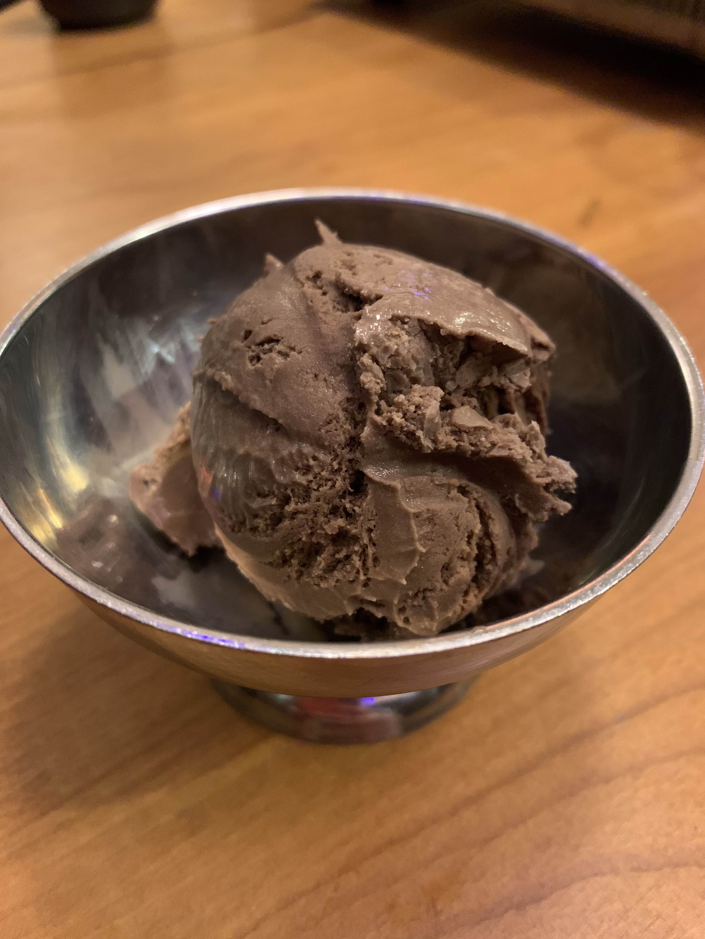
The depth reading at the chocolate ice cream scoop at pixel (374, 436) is 14.1cm.
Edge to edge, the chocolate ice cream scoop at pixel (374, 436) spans 6.8cm.
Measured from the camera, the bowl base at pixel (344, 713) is 15.5cm away.
